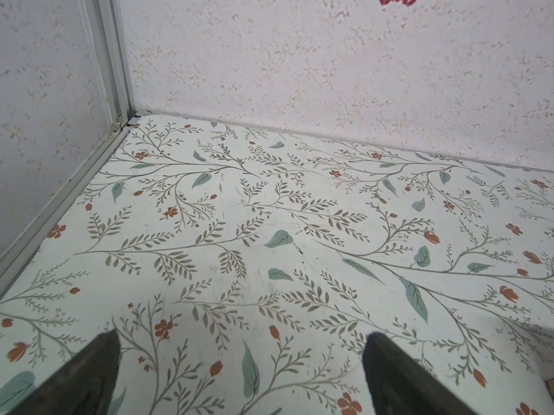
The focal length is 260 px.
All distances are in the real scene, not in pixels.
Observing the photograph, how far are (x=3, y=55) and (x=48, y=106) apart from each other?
0.212ft

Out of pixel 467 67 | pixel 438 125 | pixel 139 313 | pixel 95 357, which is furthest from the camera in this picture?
pixel 438 125

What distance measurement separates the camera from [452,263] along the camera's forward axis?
28.2 centimetres

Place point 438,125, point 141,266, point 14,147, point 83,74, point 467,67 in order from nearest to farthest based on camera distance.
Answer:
point 141,266 → point 14,147 → point 83,74 → point 467,67 → point 438,125

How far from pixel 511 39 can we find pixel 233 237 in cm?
44.1

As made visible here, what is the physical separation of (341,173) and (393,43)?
189 mm

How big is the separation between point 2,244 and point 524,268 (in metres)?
0.530

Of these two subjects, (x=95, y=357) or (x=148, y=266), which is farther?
(x=148, y=266)

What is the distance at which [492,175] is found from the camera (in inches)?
16.02

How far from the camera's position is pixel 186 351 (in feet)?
0.594

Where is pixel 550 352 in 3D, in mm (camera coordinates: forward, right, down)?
(237, 209, 104)

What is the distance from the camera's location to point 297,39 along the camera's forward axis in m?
0.369

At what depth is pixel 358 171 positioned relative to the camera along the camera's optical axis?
1.195 feet

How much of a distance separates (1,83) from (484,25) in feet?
1.853

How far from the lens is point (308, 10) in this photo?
0.348m

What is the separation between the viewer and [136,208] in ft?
0.841

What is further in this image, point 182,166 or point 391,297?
point 182,166

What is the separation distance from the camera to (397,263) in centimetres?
26.9

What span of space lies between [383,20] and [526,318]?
1.132ft

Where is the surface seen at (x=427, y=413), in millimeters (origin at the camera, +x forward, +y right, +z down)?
(71, 36, 47)

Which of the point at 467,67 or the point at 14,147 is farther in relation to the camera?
the point at 467,67

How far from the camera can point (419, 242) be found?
0.964 ft

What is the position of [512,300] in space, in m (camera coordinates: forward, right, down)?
(0.264, 0.206, 0.077)
